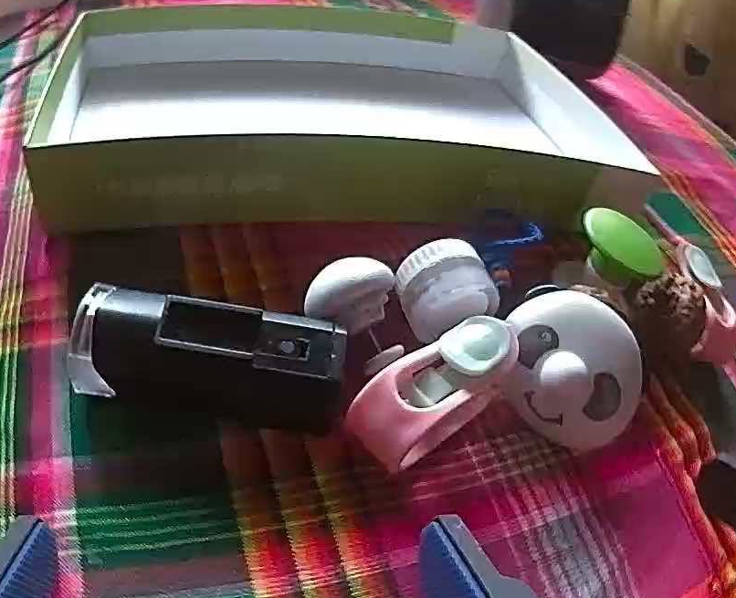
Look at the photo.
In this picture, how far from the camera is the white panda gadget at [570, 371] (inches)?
Looks like 5.5 inches.
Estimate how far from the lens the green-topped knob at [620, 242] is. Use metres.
Approximately 0.176 metres.
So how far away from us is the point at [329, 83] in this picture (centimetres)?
The depth is 27.7 centimetres.
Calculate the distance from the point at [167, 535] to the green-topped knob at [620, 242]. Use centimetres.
The distance is about 16.2 centimetres.
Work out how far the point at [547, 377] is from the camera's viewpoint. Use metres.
0.143 metres, roughly.
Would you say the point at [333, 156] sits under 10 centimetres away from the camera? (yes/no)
No.
